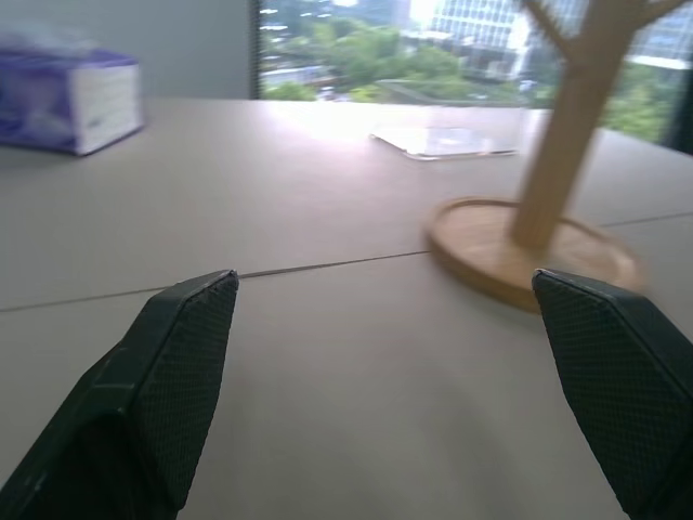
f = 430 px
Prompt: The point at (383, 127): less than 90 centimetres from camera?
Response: yes

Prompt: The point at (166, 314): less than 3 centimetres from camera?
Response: no

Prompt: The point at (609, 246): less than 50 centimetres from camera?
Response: yes

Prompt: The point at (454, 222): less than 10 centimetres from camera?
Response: no

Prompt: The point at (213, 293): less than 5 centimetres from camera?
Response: no

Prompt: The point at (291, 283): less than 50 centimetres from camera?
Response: yes

